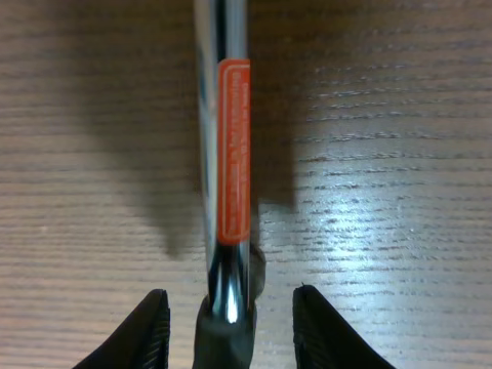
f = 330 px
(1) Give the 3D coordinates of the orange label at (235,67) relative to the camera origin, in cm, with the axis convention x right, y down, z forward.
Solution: (-0.1, -2.0, 5.7)
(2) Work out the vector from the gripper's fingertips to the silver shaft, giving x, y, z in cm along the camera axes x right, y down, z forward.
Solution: (-0.2, -6.2, -4.1)
